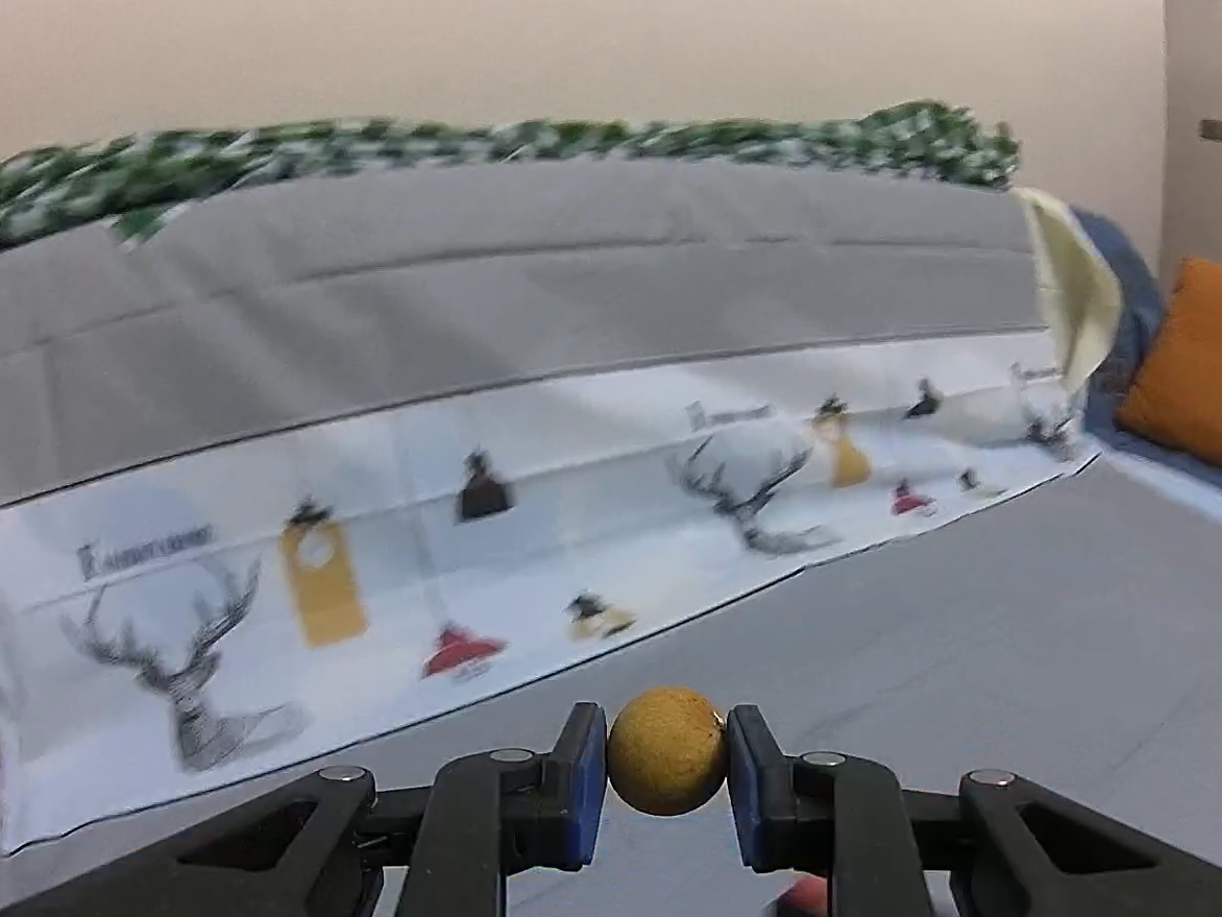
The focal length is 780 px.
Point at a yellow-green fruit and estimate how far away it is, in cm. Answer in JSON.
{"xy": [667, 758], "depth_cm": 13.6}
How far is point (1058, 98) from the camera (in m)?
1.263
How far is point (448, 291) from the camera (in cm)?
67.8
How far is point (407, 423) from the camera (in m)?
0.674
